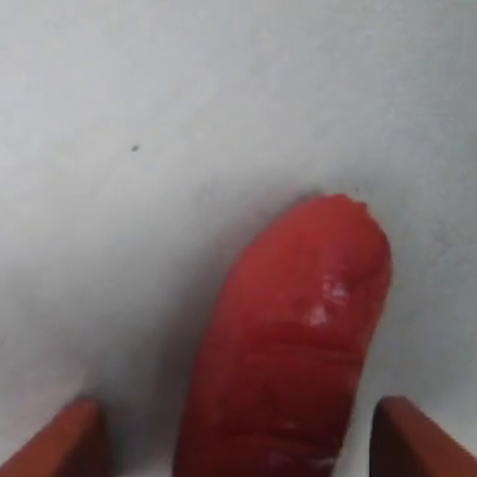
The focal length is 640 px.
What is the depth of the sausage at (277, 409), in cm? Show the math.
Real size ≈ 2.6 cm
Edge pixels: (191, 388), (347, 427)
Size in the image = √((347 - 191)² + (427 - 388)²) = 161 px
Depth = focal length · real size / size in the image = 640 · 2.6 / 161 = 10.3 cm
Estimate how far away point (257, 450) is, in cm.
9.5
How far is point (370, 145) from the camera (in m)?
0.112
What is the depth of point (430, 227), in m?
0.120
